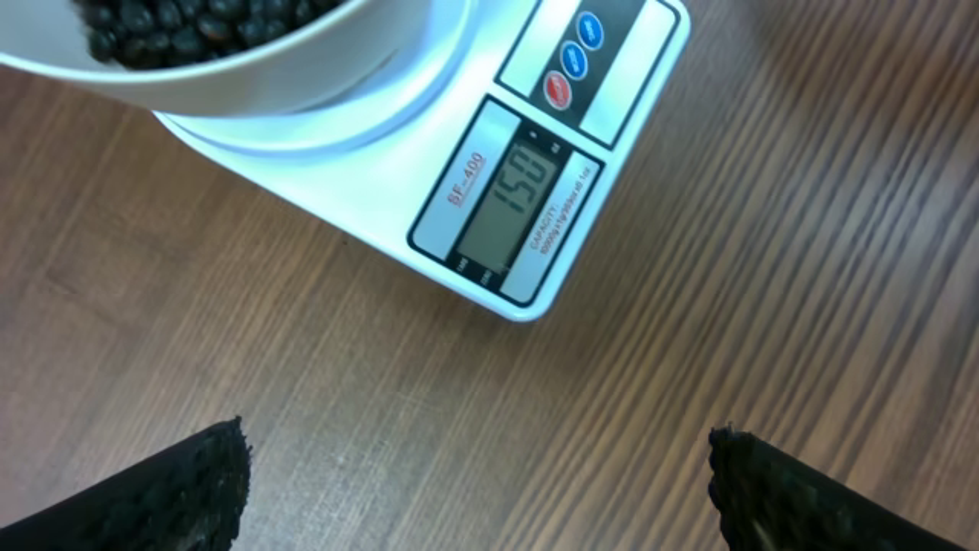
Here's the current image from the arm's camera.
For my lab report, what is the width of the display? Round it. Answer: Somewhere near 0.02 meters.
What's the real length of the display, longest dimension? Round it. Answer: Somewhere around 0.05 meters.
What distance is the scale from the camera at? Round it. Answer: I'd estimate 0.19 meters.
